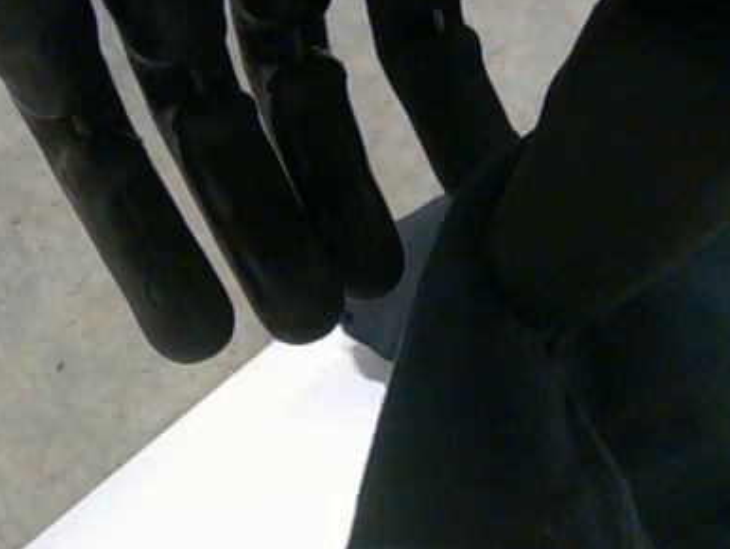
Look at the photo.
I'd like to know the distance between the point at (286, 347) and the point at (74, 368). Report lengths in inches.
~7.0 inches
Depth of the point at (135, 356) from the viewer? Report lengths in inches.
~25.4 inches
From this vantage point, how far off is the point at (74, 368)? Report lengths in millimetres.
~628 millimetres
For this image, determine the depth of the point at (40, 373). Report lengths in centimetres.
~61.8 centimetres
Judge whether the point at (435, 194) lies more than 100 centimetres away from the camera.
no
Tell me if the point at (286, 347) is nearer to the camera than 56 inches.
yes
